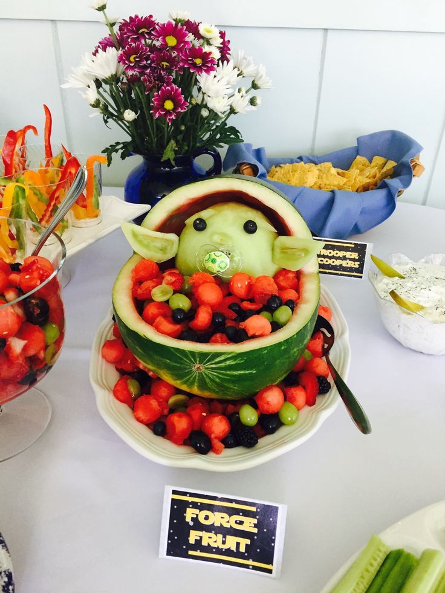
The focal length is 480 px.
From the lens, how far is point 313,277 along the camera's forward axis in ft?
2.59

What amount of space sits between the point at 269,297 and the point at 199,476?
0.27m

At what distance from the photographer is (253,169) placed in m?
1.15

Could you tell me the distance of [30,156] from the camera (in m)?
1.23

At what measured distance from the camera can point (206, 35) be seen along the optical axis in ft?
3.21

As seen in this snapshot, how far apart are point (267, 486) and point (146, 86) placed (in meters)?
0.78

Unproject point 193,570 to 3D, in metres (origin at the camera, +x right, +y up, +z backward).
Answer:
(-0.03, -0.32, -0.56)

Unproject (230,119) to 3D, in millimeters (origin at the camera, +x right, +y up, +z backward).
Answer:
(24, 565, -1526)

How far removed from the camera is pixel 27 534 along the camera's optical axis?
1.94ft

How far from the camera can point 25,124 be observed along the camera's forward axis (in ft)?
5.26

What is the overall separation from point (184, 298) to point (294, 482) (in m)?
0.30

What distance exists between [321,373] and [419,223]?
31.4 inches

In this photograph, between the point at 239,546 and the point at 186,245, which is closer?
the point at 239,546

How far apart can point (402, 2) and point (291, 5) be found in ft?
0.98

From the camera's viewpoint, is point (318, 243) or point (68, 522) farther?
point (318, 243)

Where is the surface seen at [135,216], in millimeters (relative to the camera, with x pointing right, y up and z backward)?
(-195, 181, -1075)

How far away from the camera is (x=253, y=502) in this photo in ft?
1.83

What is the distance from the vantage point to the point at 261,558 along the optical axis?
55 cm

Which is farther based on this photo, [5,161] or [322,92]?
[322,92]

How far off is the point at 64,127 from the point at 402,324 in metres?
1.27

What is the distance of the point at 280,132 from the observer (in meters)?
1.53

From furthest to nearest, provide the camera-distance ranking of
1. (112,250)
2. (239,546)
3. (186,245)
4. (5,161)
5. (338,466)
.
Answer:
(112,250)
(5,161)
(186,245)
(338,466)
(239,546)

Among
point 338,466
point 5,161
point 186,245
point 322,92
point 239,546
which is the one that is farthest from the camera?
point 322,92
